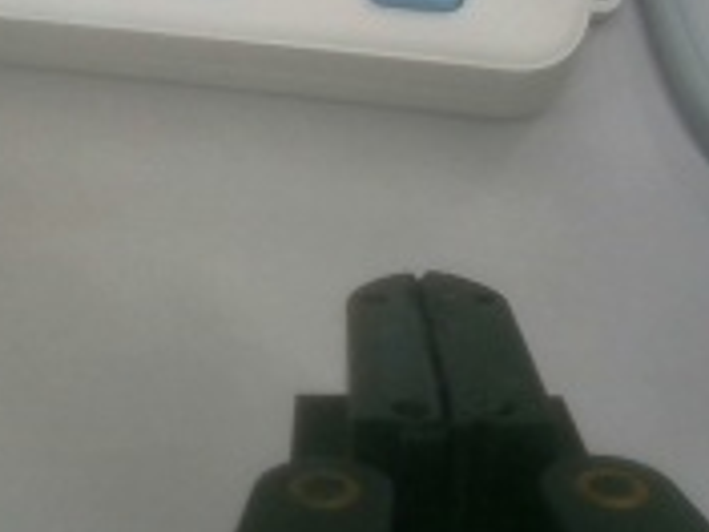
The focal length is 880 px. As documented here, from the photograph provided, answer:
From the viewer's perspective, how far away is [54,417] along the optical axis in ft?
0.610

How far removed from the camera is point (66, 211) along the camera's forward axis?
0.632 feet

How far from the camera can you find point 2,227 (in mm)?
193

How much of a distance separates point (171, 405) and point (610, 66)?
11.8cm

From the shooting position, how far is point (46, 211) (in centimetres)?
19.3

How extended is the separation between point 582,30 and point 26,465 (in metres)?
0.143

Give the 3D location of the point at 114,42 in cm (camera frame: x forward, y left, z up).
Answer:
(17.4, 4.8, 4.4)

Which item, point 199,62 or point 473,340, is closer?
point 473,340

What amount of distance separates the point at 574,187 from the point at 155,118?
0.092m

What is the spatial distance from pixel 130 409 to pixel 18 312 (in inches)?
1.31

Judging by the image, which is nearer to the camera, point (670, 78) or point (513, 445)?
point (513, 445)

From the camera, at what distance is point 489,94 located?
173 mm

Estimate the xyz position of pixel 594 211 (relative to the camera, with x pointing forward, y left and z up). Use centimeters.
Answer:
(18.4, -5.0, 1.1)

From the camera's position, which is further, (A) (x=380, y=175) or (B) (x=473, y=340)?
(A) (x=380, y=175)

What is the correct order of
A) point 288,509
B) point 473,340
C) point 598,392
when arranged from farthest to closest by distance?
point 598,392 > point 473,340 > point 288,509

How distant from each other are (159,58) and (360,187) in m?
0.049

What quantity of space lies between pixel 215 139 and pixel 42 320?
2.15 inches

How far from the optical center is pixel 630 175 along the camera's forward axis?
0.185 m

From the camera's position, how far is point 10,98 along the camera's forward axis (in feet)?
0.648

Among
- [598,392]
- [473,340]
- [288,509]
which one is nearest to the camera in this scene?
[288,509]

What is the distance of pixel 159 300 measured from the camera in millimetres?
188

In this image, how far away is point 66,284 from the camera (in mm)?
190

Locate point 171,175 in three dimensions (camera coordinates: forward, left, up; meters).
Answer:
(0.192, 0.040, 0.020)
